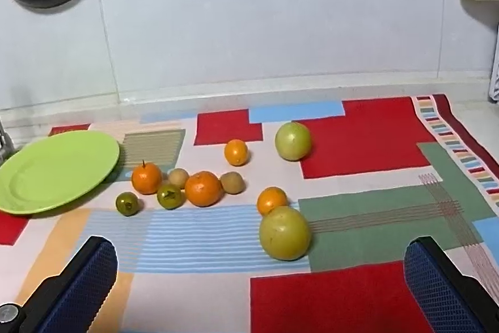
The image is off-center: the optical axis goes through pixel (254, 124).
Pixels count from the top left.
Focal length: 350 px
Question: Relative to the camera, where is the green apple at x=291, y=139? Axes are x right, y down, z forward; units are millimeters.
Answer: (40, 7, 450)

